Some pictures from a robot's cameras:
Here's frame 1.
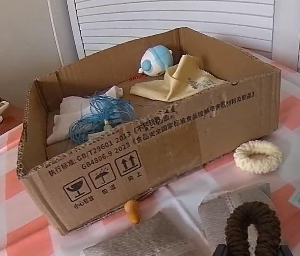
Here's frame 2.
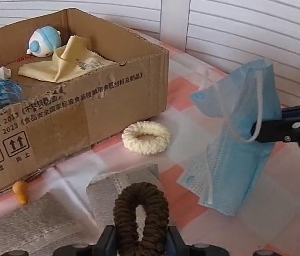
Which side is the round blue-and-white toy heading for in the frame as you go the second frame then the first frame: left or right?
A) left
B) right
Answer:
B
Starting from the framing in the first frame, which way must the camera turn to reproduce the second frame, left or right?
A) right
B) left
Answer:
A
